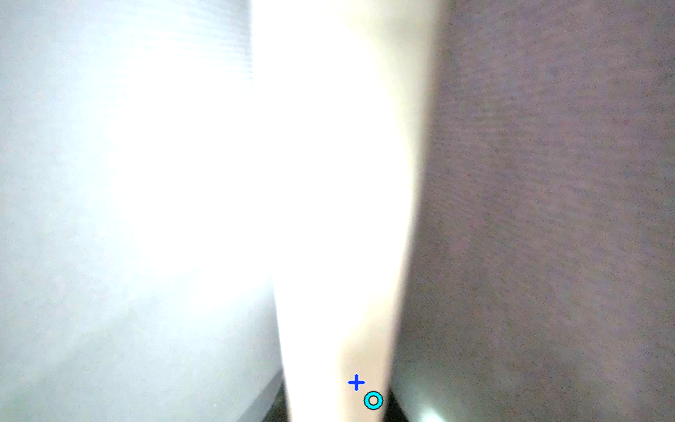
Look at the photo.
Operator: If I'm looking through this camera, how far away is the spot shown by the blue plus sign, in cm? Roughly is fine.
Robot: It's 7 centimetres away.
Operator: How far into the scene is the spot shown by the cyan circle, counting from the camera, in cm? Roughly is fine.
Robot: Its depth is about 6 centimetres.
